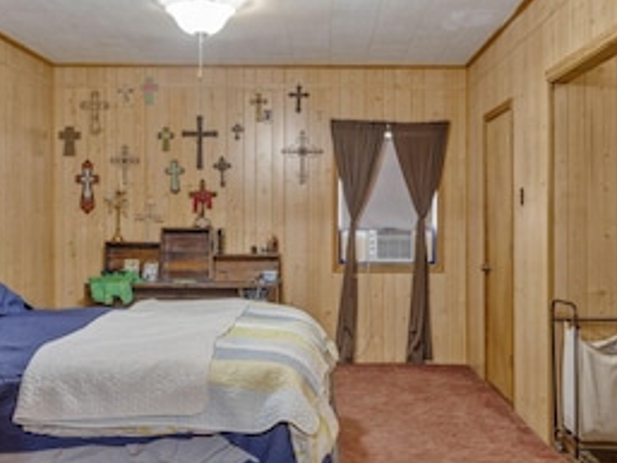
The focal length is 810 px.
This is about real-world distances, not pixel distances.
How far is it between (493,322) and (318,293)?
1.62 meters

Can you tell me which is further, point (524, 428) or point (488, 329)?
point (488, 329)

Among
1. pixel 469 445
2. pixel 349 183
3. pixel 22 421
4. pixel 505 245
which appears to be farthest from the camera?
pixel 349 183

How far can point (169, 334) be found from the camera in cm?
336

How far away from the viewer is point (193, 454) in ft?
9.40

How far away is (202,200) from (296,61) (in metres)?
1.44

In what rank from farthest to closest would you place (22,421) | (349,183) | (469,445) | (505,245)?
(349,183)
(505,245)
(469,445)
(22,421)

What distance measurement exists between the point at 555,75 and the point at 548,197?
0.67m

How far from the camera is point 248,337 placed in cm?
328

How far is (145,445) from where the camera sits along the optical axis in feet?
9.43

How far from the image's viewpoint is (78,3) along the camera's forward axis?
5171 mm

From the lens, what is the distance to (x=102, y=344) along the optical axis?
3167mm

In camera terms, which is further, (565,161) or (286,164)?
(286,164)

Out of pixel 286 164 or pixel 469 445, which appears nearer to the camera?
pixel 469 445

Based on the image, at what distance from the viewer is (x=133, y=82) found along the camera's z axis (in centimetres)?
710

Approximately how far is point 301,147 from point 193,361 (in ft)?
14.4

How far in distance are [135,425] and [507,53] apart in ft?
12.8

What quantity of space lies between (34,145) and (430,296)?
140 inches

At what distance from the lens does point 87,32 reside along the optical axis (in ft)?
19.5

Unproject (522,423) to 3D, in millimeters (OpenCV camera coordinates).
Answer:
(1352, 1209, 5123)

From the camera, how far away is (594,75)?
16.0 ft

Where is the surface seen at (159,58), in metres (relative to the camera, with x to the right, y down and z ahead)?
(-1.25, -1.46, 6.86)

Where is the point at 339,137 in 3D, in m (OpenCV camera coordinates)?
(0.27, -0.81, 7.01)
